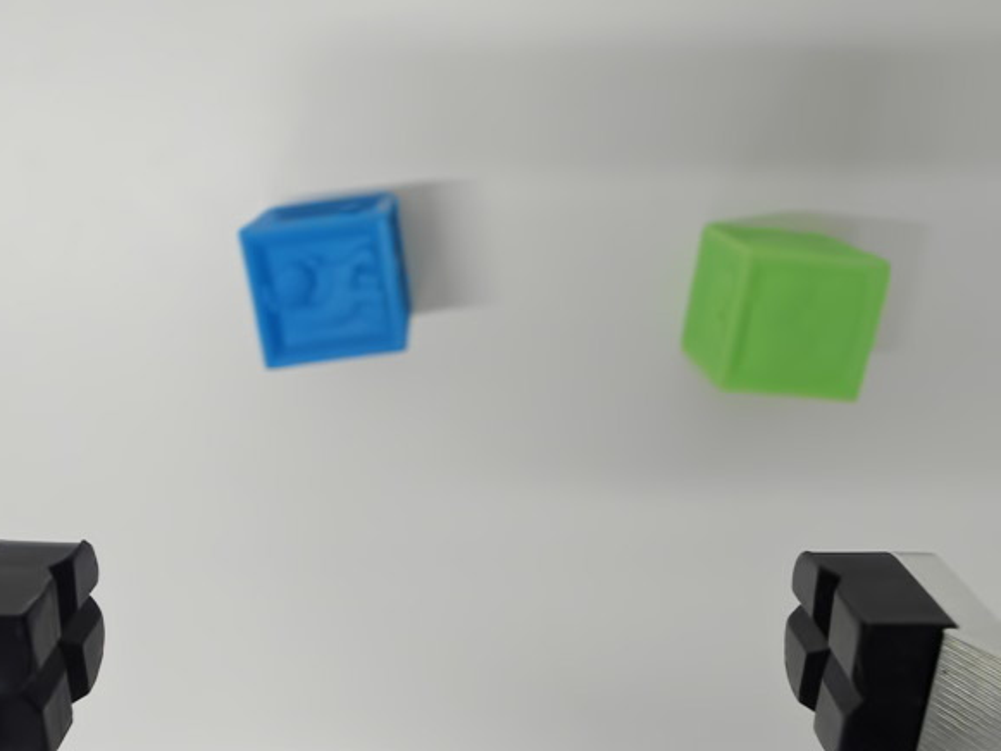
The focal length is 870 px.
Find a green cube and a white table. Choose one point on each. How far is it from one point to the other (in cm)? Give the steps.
Green cube: pixel (781, 309), depth ≈ 32.3 cm
White table: pixel (450, 62), depth ≈ 34.9 cm
Gap in the image plane ≈ 15.8 cm
Depth gap = 34.9 − 32.3 = 2.6 cm
Distance = √(gap in the image plane² + depth gap²) = √(15.8² + 2.6²) = 16.0 cm
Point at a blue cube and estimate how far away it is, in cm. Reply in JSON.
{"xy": [326, 278], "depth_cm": 32.3}
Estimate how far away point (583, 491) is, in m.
0.400
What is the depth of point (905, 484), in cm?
40.2
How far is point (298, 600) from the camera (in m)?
0.412
